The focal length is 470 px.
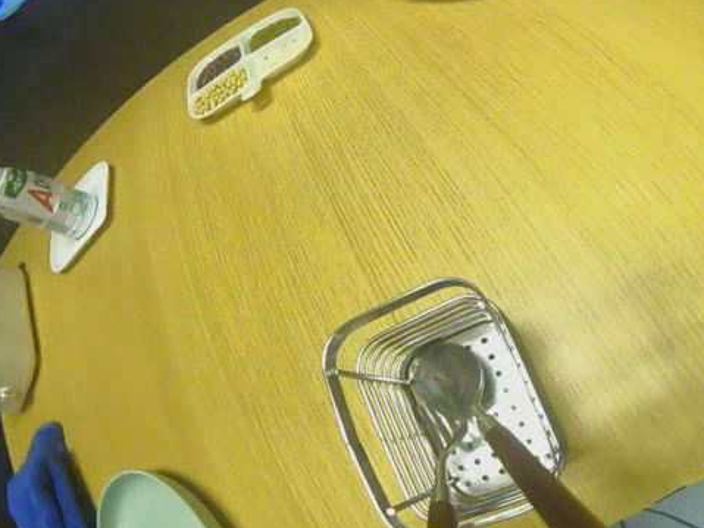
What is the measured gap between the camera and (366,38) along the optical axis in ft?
1.451

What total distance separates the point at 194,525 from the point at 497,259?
33.2cm

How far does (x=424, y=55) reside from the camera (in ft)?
1.288

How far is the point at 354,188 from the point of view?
36.0 cm

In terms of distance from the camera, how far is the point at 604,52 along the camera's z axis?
0.307 meters

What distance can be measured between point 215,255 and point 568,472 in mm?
338

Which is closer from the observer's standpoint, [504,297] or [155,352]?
[504,297]

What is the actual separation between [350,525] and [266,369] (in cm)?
13.8

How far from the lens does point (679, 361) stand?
20.5 cm

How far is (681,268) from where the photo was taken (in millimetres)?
223

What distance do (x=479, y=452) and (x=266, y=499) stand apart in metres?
0.169

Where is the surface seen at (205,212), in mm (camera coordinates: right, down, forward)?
(-144, -61, 439)

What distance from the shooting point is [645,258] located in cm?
23.5

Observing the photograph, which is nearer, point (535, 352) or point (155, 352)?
point (535, 352)

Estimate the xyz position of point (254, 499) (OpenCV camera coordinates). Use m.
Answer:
(-0.086, 0.187, 0.308)

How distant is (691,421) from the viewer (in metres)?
0.189
